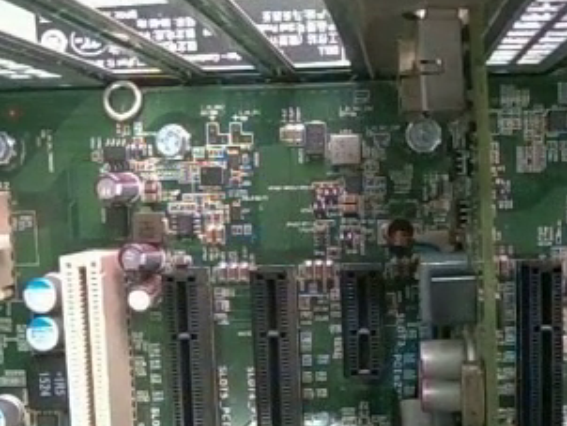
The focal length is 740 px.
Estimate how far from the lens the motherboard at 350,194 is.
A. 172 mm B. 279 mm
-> A. 172 mm
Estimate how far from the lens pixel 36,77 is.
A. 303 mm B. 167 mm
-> B. 167 mm
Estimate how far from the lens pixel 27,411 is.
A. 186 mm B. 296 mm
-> A. 186 mm
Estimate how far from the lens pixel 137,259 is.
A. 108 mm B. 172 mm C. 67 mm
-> B. 172 mm
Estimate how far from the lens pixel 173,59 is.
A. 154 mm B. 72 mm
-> A. 154 mm
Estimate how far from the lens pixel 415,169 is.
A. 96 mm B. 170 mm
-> B. 170 mm
